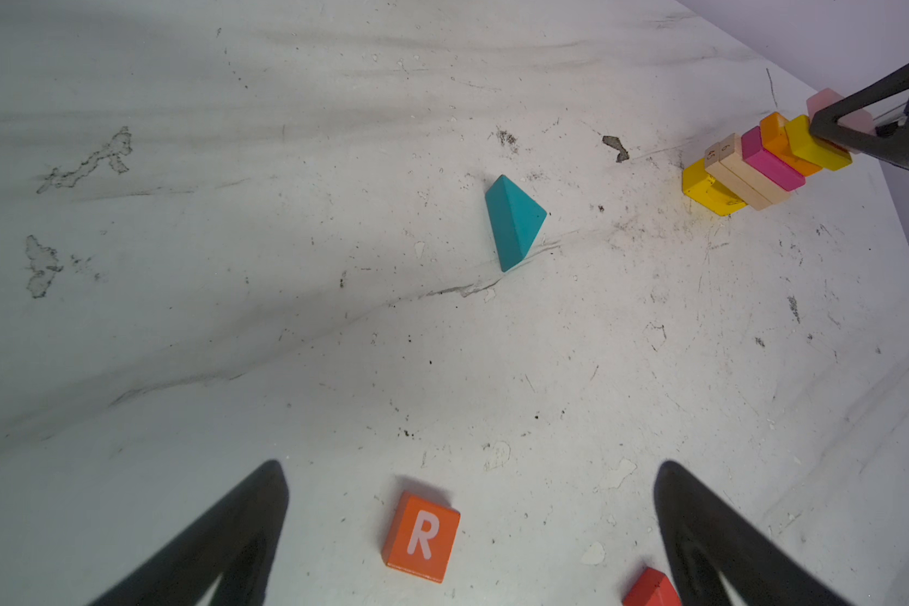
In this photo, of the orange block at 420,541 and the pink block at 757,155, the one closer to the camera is the orange block.
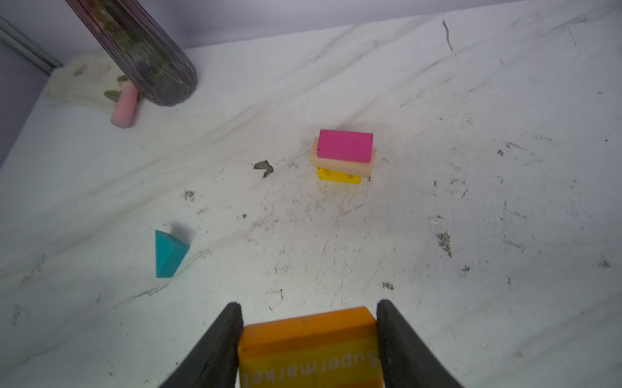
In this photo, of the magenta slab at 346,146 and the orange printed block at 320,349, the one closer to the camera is the orange printed block.
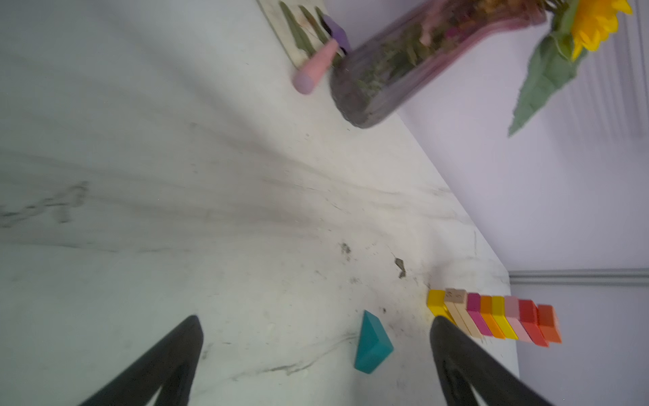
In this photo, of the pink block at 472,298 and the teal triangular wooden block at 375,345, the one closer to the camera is the teal triangular wooden block.
